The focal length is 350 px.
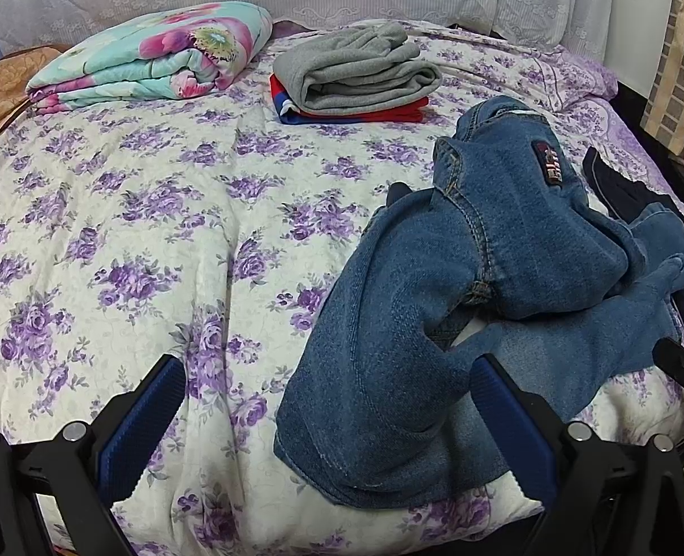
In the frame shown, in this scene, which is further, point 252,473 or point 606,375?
point 606,375

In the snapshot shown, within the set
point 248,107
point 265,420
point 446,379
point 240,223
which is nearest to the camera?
point 446,379

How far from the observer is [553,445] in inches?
2.55

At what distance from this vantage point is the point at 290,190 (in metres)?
0.324

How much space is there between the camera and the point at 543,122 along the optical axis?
0.244 m

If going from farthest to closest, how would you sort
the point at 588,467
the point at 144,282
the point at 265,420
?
the point at 144,282, the point at 265,420, the point at 588,467

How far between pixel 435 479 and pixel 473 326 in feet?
0.285

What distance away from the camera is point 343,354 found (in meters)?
0.141

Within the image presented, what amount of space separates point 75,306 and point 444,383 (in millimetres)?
232

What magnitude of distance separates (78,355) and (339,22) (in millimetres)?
911

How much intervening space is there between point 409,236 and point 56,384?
0.224 m

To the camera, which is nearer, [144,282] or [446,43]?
[144,282]

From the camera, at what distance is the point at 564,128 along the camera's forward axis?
0.620 meters

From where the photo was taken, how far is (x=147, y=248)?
232 millimetres

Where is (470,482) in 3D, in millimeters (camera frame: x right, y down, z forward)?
(68, 108, 151)

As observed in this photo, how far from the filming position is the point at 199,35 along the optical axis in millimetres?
410

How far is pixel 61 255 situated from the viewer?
21.6 centimetres

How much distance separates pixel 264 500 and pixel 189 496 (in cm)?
3.9

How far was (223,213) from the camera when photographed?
279 millimetres

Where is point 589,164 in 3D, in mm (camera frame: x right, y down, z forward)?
(412, -180, 445)

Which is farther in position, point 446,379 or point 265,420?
point 265,420

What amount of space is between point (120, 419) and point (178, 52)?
22.33 inches

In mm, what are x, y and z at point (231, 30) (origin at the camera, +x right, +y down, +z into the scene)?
(-193, -439, 480)
